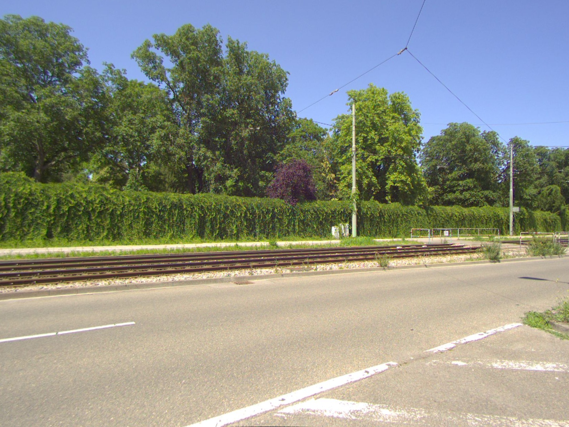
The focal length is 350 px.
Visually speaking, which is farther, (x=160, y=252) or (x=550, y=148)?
(x=550, y=148)

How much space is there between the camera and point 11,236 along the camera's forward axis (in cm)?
1616

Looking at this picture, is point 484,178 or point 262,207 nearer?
point 262,207

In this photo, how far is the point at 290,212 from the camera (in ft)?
83.4

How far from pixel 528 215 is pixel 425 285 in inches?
1891

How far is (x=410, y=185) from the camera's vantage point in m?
33.1

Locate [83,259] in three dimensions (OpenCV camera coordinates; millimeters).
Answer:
(-7522, 1667, 12836)

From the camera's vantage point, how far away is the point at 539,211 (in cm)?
4843

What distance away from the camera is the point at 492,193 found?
44223 mm

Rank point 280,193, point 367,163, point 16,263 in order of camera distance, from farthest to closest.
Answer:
1. point 367,163
2. point 280,193
3. point 16,263

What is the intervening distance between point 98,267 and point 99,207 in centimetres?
920

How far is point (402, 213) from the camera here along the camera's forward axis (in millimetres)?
32316

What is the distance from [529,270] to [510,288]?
3.96m

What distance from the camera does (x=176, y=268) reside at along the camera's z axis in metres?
10.2

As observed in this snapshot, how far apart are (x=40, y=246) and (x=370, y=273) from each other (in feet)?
47.7

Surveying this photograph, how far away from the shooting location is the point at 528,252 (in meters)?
15.9

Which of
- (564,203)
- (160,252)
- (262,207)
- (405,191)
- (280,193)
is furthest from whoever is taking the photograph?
(564,203)

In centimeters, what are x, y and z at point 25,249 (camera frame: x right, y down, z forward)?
(-1081, 144, 1426)

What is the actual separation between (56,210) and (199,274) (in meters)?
12.5

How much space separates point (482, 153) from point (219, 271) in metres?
43.6

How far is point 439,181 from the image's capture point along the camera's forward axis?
2130 inches

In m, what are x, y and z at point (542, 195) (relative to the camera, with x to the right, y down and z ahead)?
(37.26, -2.54, 51.79)

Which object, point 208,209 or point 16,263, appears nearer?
point 16,263
